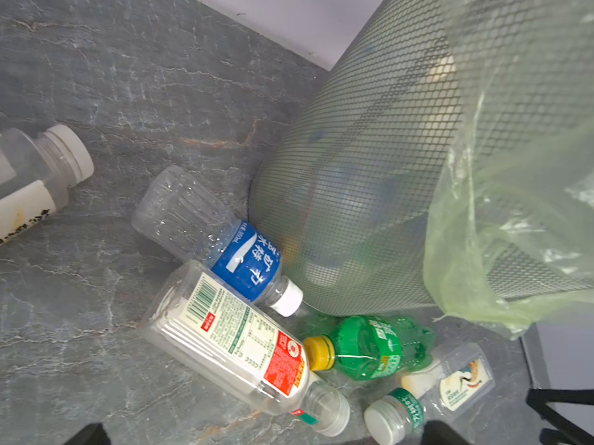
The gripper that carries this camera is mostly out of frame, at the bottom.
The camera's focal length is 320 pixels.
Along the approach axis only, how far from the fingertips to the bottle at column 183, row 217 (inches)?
~7.0 inches
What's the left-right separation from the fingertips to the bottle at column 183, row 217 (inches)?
left: 2.3 inches
